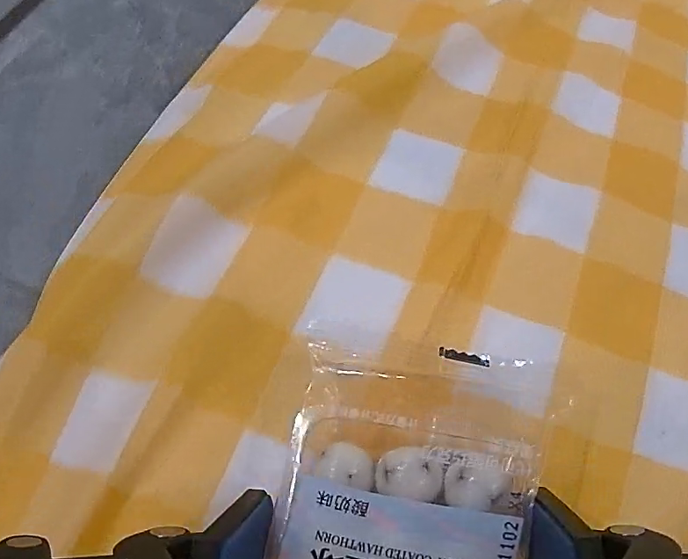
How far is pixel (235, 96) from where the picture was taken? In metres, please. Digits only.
0.243

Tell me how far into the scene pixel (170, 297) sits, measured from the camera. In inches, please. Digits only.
7.6

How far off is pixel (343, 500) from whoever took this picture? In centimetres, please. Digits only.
13.7

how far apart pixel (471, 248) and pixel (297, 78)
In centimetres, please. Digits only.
10.1

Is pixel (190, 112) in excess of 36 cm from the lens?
no

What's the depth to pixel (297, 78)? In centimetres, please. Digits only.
24.8

